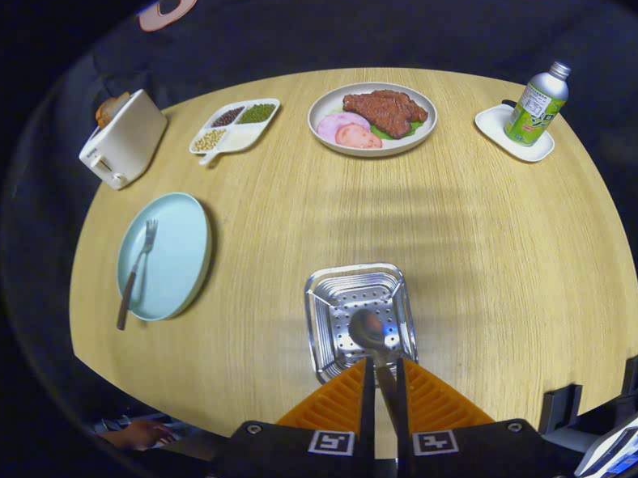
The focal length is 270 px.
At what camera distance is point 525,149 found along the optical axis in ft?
1.05

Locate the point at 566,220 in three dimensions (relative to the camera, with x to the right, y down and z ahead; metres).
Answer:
(0.354, -0.040, 0.263)

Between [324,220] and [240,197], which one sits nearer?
[324,220]

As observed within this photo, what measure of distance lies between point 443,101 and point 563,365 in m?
0.55

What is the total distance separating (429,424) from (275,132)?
488mm

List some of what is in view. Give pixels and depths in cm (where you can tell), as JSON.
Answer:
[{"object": "fork", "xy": [125, 301]}, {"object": "plate", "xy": [176, 230], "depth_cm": 37.7}, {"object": "wire cutlery holder", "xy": [346, 304]}]

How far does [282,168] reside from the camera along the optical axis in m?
0.39

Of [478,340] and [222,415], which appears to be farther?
[222,415]

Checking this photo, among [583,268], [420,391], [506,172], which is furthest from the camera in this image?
[506,172]

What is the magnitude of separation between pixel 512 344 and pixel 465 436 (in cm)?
25.3

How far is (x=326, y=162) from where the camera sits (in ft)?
1.24

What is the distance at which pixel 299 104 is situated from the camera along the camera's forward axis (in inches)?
18.40

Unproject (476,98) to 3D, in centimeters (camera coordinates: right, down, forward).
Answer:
(29.2, -34.3, 39.9)

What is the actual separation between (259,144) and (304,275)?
279 millimetres

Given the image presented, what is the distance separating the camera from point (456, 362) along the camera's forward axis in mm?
231

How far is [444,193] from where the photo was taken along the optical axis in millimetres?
318

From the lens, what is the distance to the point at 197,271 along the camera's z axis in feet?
1.03

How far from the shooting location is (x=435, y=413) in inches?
2.89
